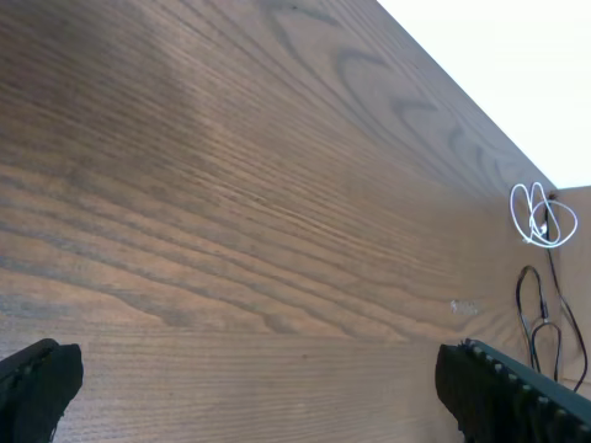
Question: Checking: how far is the spot at (329, 224) from my camera right now? Report lengths in meters.
Answer: 0.349

Question: Which is at less depth: the spot at (299, 350) or the spot at (553, 80)?
Answer: spot at (299, 350)

Question: Depth-wise, how much farther is the spot at (357, 105) than the spot at (187, 380)? Report lengths in meters.
Answer: 0.155

Question: Please identify which of the spot at (486, 368) and the spot at (201, 158) is nearest the camera.
Answer: spot at (486, 368)

Question: What's the 3D distance the spot at (329, 224) to the spot at (553, 80)? Report lengths in meters.
Answer: 0.435

Question: How far from the spot at (486, 368) is the spot at (357, 105)? Report lengths in meters.
Answer: 0.342

Question: Find the distance between the spot at (299, 350) and the spot at (201, 158). Report lengths in meters.
Answer: 0.164

